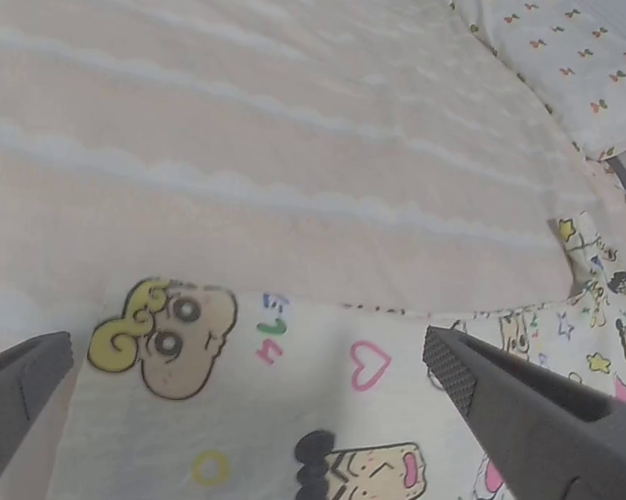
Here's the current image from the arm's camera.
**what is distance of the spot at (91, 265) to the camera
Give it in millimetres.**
123 millimetres

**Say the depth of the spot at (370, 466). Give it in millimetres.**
140 millimetres

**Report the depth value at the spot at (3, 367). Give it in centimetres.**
6.4 centimetres

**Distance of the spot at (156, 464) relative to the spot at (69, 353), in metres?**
0.041 metres

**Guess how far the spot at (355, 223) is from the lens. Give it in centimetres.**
20.7 centimetres

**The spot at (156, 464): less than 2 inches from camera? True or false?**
false

